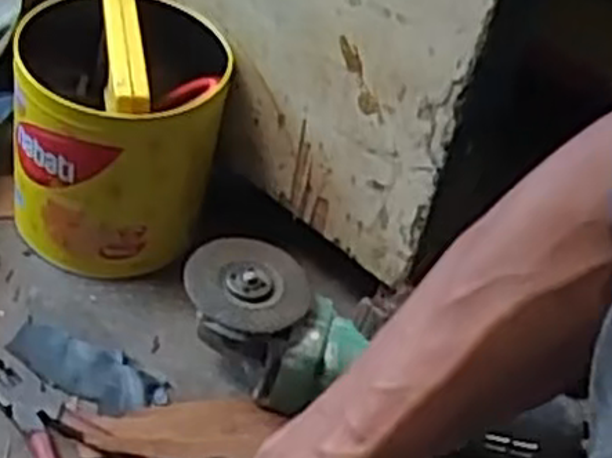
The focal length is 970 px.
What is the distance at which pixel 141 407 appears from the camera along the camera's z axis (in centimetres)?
62.8

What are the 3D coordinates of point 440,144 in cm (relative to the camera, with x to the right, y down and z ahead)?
(7.8, -5.0, 59.4)

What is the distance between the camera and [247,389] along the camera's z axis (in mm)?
659

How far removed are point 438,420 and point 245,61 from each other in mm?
338

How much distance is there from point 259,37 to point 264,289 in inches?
6.80

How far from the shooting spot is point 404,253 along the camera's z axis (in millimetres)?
659

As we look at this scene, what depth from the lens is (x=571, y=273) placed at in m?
0.404

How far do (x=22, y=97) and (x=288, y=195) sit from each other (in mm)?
205

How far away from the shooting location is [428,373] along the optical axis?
416 millimetres

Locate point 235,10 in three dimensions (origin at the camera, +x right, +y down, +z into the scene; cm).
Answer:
(-4.9, -15.0, 66.5)

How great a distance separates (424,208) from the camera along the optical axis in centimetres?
62.7

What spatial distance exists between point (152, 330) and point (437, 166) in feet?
0.759

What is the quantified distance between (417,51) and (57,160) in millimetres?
244

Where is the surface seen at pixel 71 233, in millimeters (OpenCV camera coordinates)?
(-167, 3, 674)

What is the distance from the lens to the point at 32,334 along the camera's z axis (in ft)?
2.143

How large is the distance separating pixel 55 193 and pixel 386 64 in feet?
0.784

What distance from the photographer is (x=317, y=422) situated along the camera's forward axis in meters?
0.442

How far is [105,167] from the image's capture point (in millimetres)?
629
